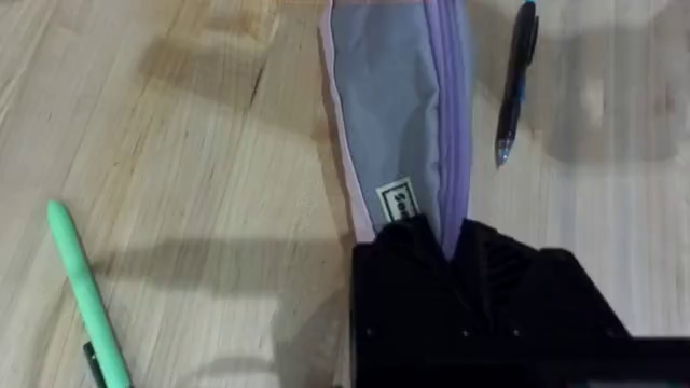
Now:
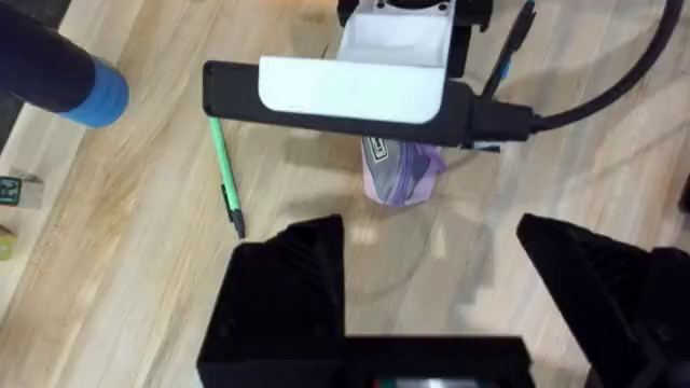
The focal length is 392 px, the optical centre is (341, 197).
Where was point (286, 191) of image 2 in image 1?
[223, 328]
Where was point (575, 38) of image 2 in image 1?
[585, 48]
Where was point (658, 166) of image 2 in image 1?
out of view
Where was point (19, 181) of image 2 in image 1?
out of view
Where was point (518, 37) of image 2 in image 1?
[525, 48]
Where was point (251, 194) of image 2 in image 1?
[154, 348]
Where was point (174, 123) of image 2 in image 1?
out of view
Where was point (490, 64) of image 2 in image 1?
[498, 85]
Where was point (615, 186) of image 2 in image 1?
[681, 232]
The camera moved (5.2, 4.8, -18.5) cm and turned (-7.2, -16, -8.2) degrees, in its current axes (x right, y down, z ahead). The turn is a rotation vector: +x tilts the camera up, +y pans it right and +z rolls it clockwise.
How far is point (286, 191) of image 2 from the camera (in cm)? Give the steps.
In image 1: (223, 328)
Lens distortion: small
With the camera's turn undone = (223, 328) rotated by (7.2, 16, 8.2) degrees = (325, 261)
Shift in y = 261 - 191 = 70 px
Pixels from centre = 261 - 197 = 64 px
Depth = (focal length · move down - pixels from centre · move ahead) / shift = (392 · 4.8 - 64 · (-18.5)) / 70 = (1881.6 - (-1184)) / 70 = 3065.6 / 70 = 43.8 cm
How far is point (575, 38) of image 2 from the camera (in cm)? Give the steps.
In image 1: (585, 48)
Lens distortion: small
With the camera's turn undone = (585, 48) rotated by (7.2, 16, 8.2) degrees = (833, -5)
Shift in x = 833 - 575 = 258 px
Pixels from centre = 833 - 341 = 492 px
Depth = (focal length · move right - pixels from centre · move ahead) / shift = (392 · 5.2 - 492 · (-18.5)) / 258 = (2038.4 - (-9102)) / 258 = 11140.4 / 258 = 43.2 cm
